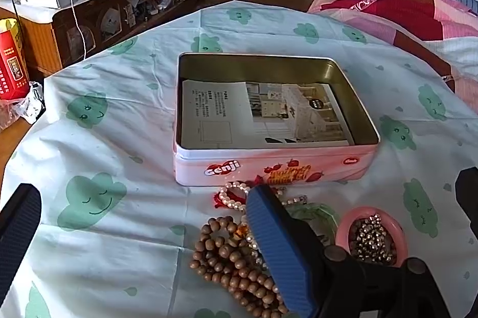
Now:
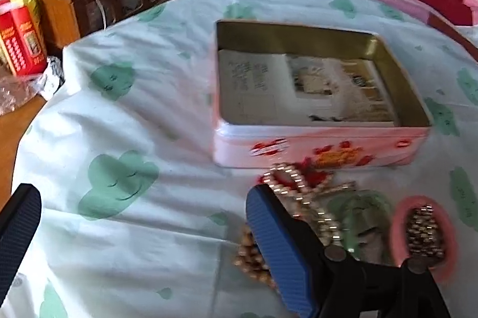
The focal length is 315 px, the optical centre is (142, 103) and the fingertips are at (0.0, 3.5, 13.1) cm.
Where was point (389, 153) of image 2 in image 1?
[338, 169]
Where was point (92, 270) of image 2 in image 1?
[70, 273]
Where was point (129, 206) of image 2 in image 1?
[101, 220]
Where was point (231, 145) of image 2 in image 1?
[188, 167]
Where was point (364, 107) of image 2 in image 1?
[319, 128]
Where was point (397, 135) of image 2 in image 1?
[345, 153]
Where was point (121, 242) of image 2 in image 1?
[94, 249]
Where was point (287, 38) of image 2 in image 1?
[247, 67]
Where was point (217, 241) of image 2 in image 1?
[175, 248]
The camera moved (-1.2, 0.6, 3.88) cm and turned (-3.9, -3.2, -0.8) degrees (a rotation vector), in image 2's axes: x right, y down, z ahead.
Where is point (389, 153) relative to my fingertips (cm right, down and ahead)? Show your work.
Match in image 1: (338, 169)
Lens distortion: too large to triangulate
Depth ≈ 20.0 cm
Right of the camera ≈ 20.6 cm
Down from the camera ≈ 4.2 cm
Offset = (right, down, depth) - fingertips = (20.6, 4.2, 20.0) - (0.0, 3.5, 13.1) = (20.6, 0.7, 6.9) cm
Between the fingers? no
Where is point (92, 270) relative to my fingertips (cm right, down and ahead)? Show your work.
Match in image 1: (70, 273)
Lens distortion: too large to triangulate
Depth ≈ 17.6 cm
Right of the camera ≈ -3.1 cm
Down from the camera ≈ 10.5 cm
Offset = (right, down, depth) - fingertips = (-3.1, 10.5, 17.6) - (0.0, 3.5, 13.1) = (-3.1, 7.0, 4.5) cm
Between the fingers? no
